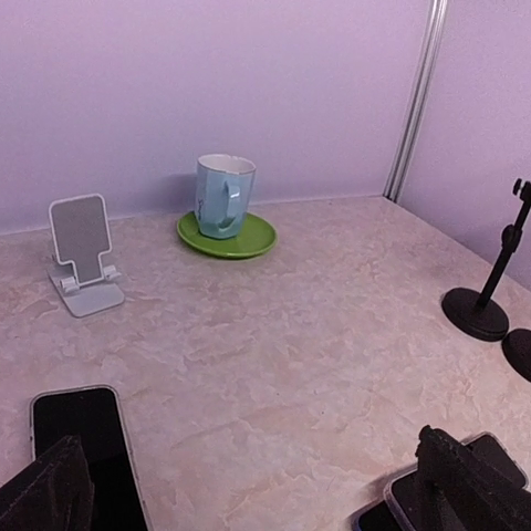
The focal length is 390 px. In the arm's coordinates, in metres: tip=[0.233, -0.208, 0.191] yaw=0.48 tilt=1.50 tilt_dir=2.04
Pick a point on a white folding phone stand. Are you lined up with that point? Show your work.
White folding phone stand: at (83, 281)
Spot straight below the gripper: below the picture
Offset right in the picture: about -0.158 m
Offset up in the picture: about 0.284 m
Picture right, in the arm's axes = (cos(yaw), sin(yaw)) = (cos(0.48), sin(0.48)) = (0.887, 0.462)
Picture up, in the arm's axes = (-sin(yaw), cos(yaw)) = (-0.462, 0.887)
Move = offset right * picture right + offset up * picture up = -0.158 * (0.887, 0.462) + 0.284 * (-0.462, 0.887) = (-0.271, 0.179) m
Goal = tip + move = (0.233, -0.208) + (-0.271, 0.179) = (-0.038, -0.029) m
Distance to move = sqrt((-0.271)^2 + 0.179^2) = 0.325 m
Lined up (within 0.02 m)? 0.325 >= 0.02, so no
